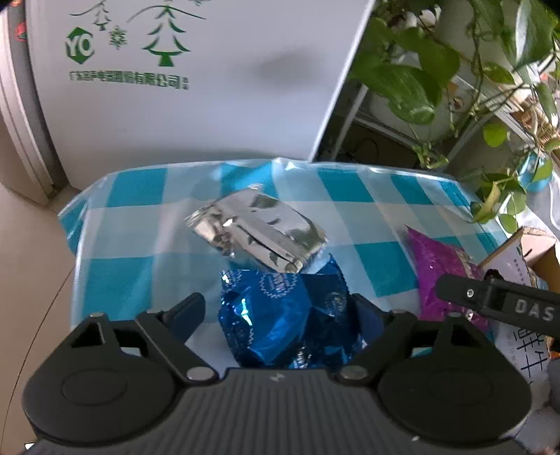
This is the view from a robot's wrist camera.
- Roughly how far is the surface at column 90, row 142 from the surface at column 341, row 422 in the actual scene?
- 49.1 cm
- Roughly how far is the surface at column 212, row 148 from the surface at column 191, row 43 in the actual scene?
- 13.3 cm
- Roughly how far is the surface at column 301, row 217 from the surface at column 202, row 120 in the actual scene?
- 17.6 cm
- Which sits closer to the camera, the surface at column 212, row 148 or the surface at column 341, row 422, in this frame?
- the surface at column 341, row 422
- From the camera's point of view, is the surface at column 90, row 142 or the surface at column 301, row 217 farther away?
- the surface at column 90, row 142
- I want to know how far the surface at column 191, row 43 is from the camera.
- 19.7 cm
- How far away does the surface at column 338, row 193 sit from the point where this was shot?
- 27.0 cm
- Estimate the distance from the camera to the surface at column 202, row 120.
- 27.2 cm
